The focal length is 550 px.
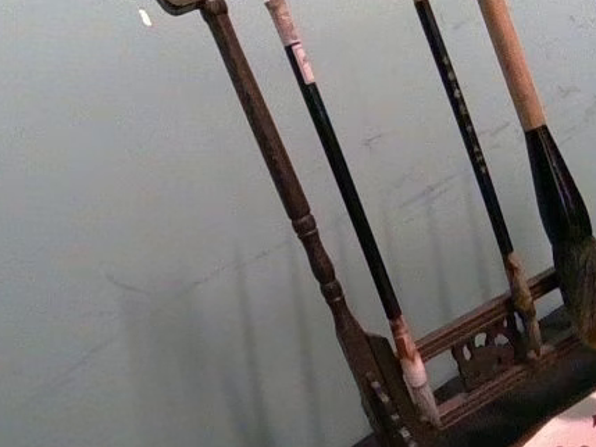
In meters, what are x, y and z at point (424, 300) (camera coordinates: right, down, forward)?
(0.100, 0.061, 0.432)

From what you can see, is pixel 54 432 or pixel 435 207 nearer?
pixel 54 432

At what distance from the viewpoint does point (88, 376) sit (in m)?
0.357

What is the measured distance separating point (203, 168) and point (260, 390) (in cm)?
16.6

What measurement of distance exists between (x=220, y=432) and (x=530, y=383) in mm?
217

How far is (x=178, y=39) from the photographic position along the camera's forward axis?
0.361 metres

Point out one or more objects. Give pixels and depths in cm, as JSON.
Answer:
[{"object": "brush stand", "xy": [306, 224], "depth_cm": 24.7}]

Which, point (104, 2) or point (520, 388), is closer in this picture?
point (520, 388)

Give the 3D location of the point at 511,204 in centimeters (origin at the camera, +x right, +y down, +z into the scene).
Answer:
(17.7, -1.5, 45.4)

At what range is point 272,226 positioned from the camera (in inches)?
15.42

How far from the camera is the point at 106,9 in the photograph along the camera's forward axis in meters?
0.344

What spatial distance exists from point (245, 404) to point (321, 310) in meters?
0.089

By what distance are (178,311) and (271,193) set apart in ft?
0.343

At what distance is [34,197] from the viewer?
33.9 centimetres

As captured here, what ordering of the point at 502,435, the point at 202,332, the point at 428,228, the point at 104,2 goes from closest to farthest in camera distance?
the point at 502,435, the point at 104,2, the point at 202,332, the point at 428,228

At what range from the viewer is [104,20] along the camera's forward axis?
345mm

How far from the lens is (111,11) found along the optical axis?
1.135 ft

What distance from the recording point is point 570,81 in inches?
18.29
